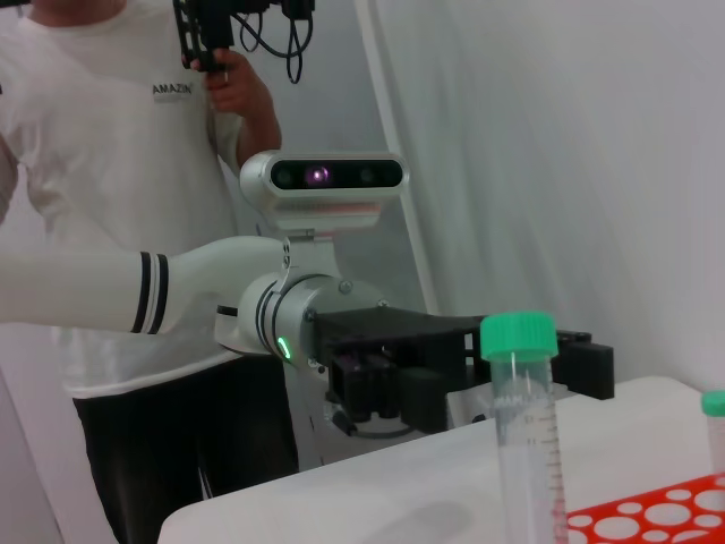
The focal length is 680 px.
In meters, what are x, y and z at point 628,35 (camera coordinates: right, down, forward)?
(0.273, -0.252, 0.734)

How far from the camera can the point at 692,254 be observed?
0.712m

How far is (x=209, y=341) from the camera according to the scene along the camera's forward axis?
3.218ft

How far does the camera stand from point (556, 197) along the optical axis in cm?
97.1

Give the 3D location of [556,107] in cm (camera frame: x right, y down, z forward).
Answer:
(24.8, -22.1, 91.6)

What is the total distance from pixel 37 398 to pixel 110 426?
25.76 inches

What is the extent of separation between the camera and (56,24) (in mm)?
900

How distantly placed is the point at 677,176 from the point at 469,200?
2.027ft

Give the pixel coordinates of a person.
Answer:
(126, 136)

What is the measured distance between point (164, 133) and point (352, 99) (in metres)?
0.911

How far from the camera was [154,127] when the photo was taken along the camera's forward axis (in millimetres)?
951

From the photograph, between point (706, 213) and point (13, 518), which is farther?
point (13, 518)

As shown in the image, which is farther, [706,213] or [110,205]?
[110,205]

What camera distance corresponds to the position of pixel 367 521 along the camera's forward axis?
56.0cm

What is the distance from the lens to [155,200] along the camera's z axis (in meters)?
0.960

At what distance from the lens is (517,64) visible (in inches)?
39.35

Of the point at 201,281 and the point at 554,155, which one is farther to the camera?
the point at 554,155

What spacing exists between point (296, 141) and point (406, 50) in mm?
421
